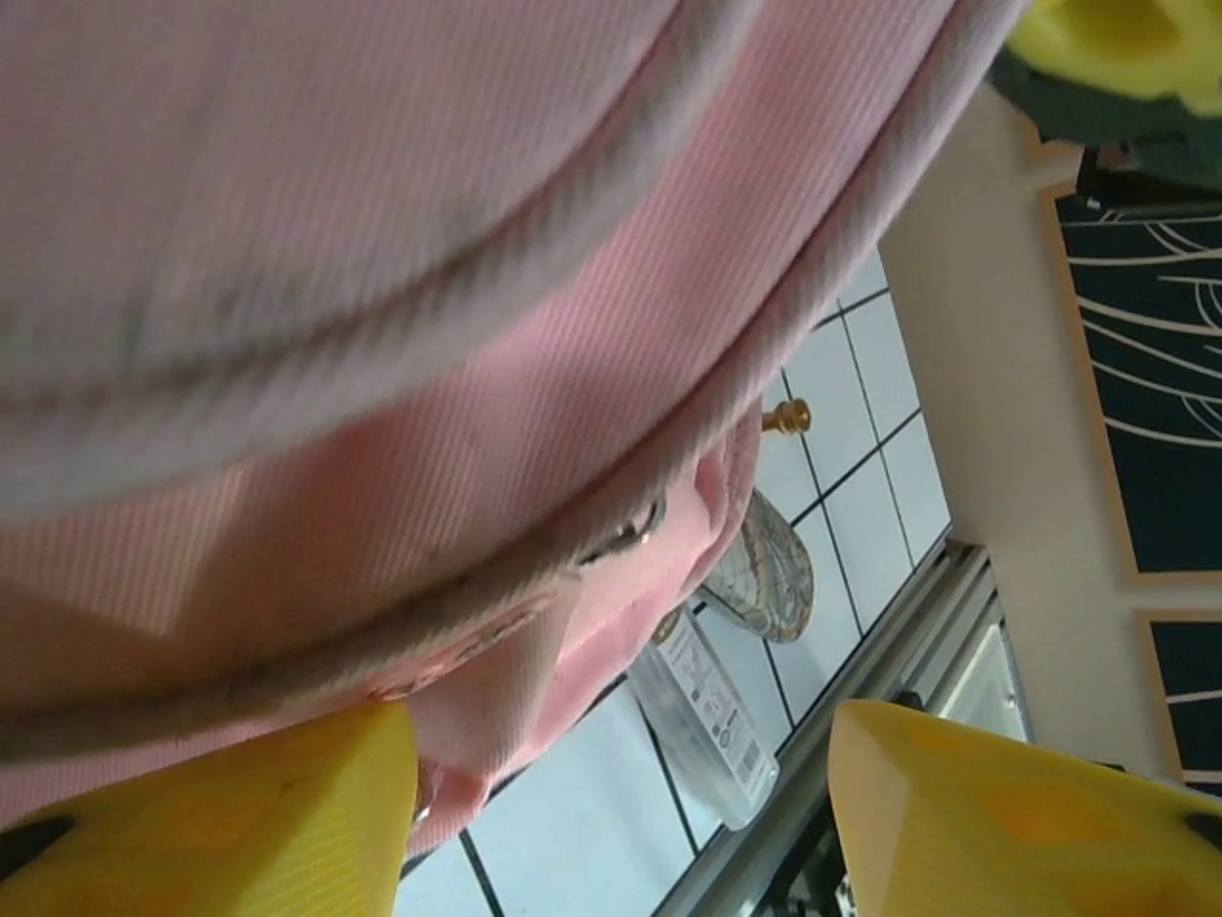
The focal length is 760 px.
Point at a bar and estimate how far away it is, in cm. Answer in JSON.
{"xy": [711, 698], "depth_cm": 34.4}
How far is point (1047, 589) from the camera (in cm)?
66.0
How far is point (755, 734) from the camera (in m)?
0.37
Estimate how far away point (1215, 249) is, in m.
0.52
